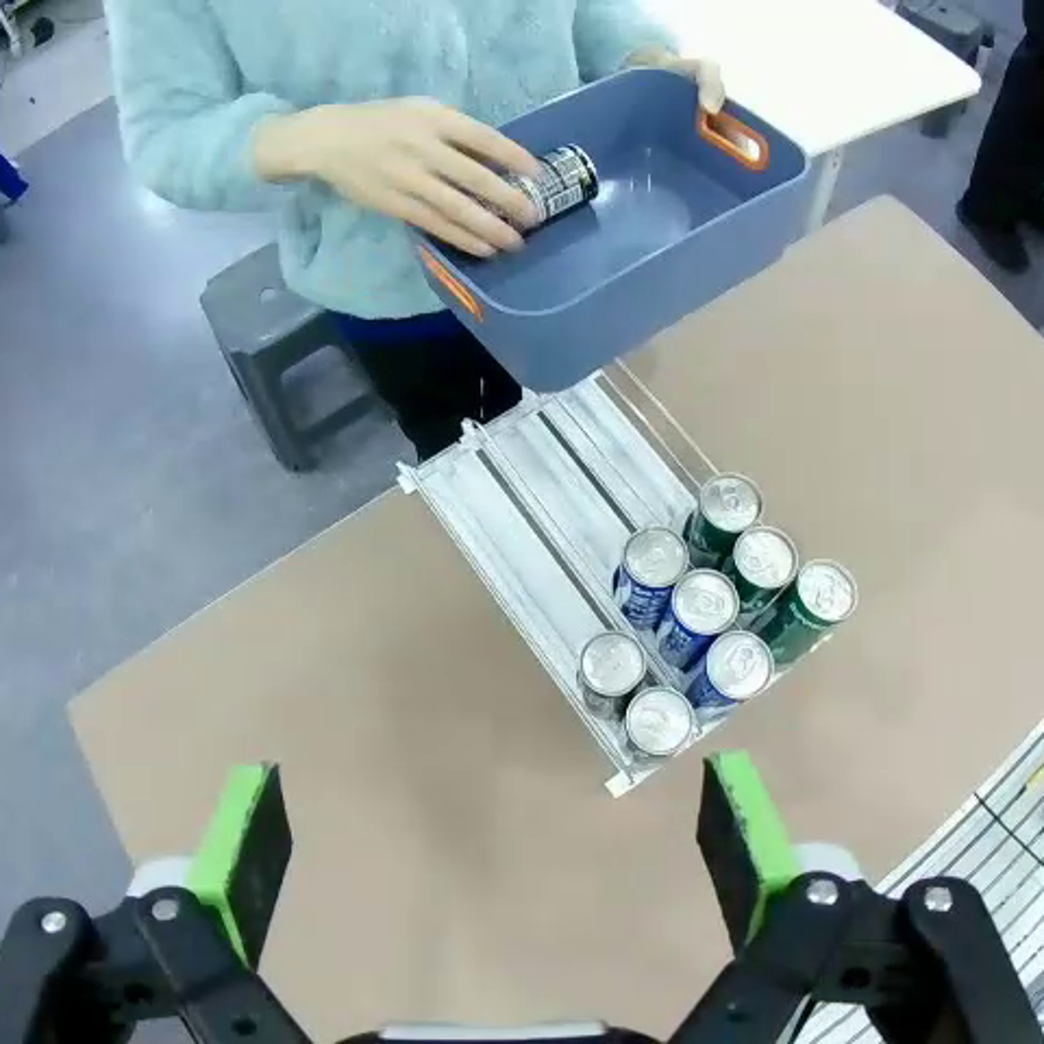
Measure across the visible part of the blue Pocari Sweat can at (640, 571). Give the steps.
Real span: about 4.2 cm
Edges: (623, 563), (672, 588)
Apparent span = sqrt((672 - 623)^2 + (588 - 563)^2) = 55 px
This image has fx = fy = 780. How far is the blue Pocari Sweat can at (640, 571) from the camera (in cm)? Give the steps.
Distance from the camera = focal length * real span / apparent span = 780 * 4.2 / 55 = 59.6 cm
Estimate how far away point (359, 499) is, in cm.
180.4
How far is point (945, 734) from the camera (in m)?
0.650
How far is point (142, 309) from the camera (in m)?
2.101
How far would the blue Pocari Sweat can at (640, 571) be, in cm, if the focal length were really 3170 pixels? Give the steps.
Distance from the camera = focal length * real span / apparent span = 3170 * 4.2 / 55 = 242.1 cm
